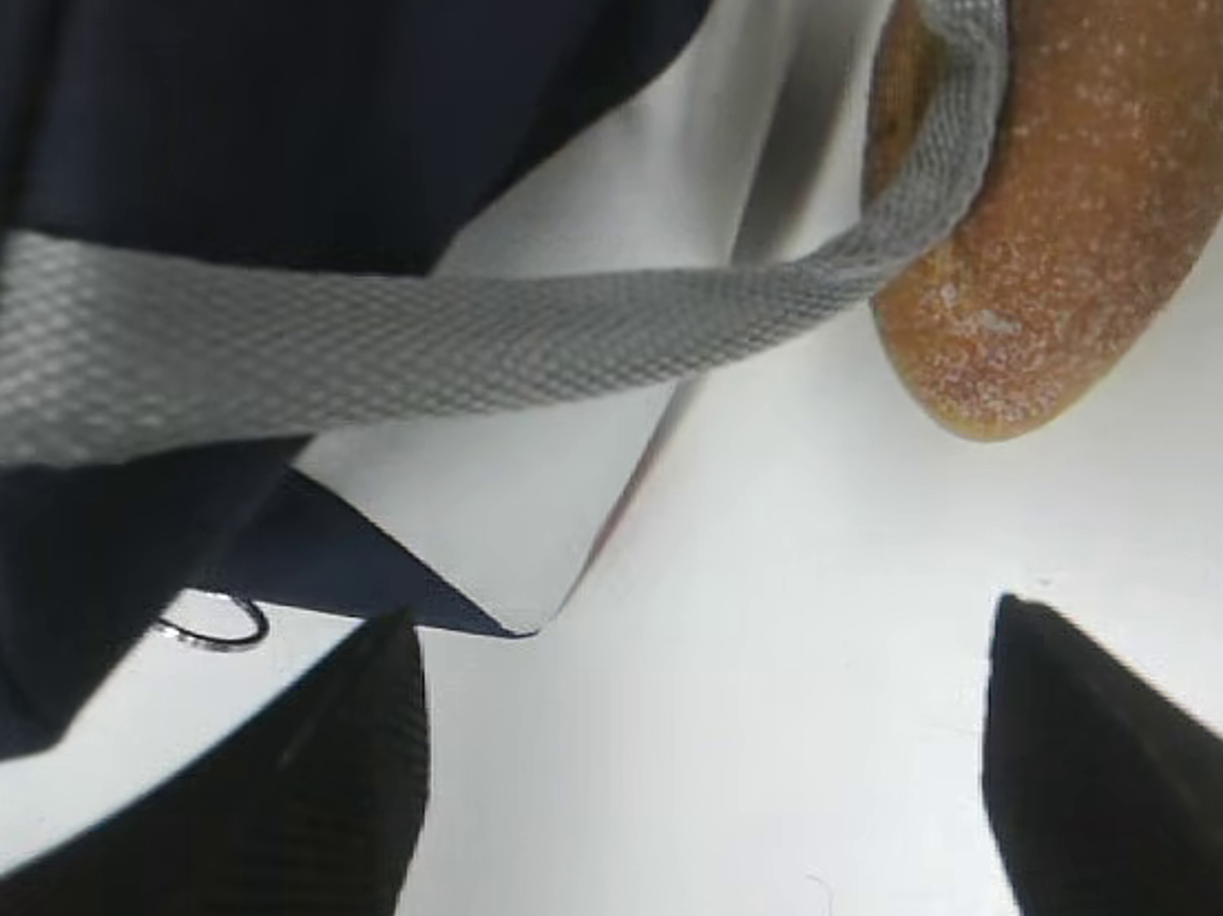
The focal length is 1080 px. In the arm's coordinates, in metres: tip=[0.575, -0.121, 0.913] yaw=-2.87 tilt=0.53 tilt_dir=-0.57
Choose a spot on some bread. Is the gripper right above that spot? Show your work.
Bread: at (1142, 63)
Spot straight below the gripper: (907, 542)
Offset right in the picture: about 0.047 m
Offset up in the picture: about 0.086 m
Picture right, in the arm's axes = (cos(yaw), sin(yaw)) = (cos(-2.87), sin(-2.87)) = (-0.963, -0.268)
Picture up, in the arm's axes = (-sin(yaw), cos(yaw)) = (0.268, -0.963)
Move = offset right * picture right + offset up * picture up = 0.047 * (-0.963, -0.268) + 0.086 * (0.268, -0.963) = (-0.022, -0.095) m
Goal = tip + move = (0.575, -0.121) + (-0.022, -0.095) = (0.553, -0.216) m
Length of the move = sqrt((-0.022)^2 + (-0.095)^2) = 0.098 m
Lined up (within 0.02 m)? 0.098 >= 0.02, so no
